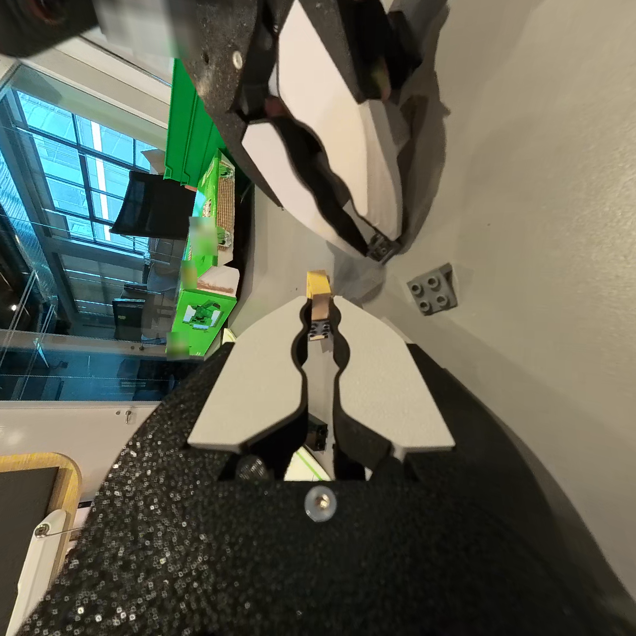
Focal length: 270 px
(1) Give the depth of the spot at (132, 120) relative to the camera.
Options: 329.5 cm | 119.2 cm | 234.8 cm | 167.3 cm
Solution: 329.5 cm
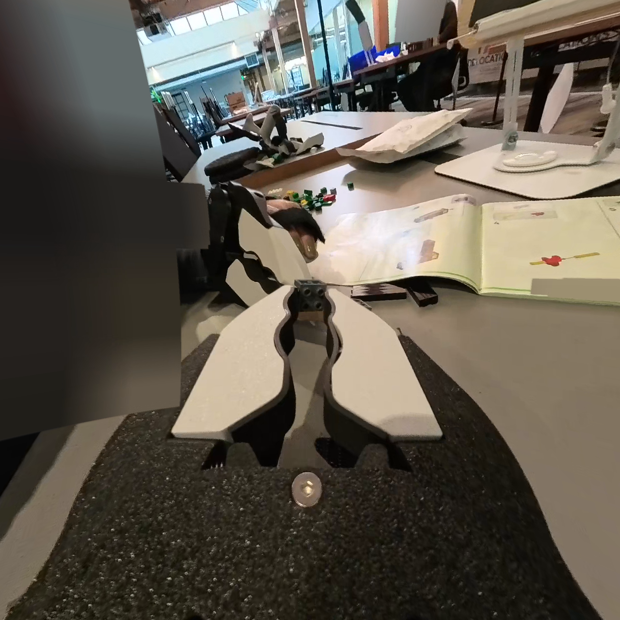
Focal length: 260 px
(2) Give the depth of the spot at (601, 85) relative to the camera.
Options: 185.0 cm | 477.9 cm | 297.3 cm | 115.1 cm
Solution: 297.3 cm
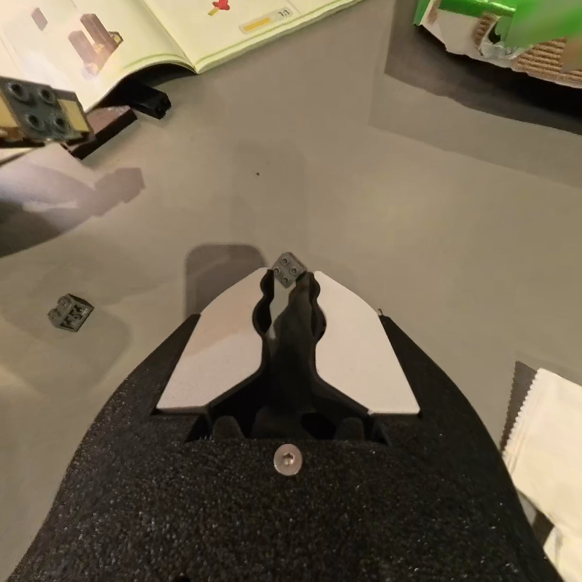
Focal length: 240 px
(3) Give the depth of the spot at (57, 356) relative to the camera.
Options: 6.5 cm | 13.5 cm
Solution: 13.5 cm
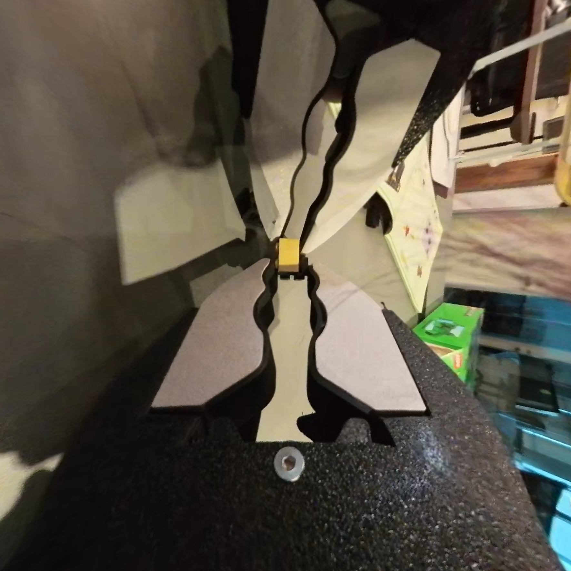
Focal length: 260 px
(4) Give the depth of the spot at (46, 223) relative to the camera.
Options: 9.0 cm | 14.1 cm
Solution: 9.0 cm
